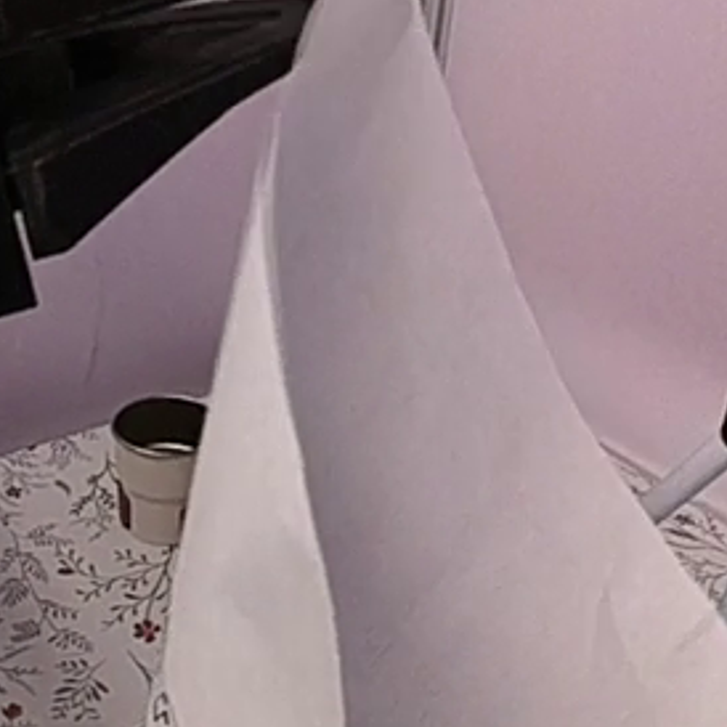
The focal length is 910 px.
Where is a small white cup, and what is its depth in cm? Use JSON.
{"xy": [160, 462], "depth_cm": 58.8}
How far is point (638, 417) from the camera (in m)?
0.800
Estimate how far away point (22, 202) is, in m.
0.140
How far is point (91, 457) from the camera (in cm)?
71.7
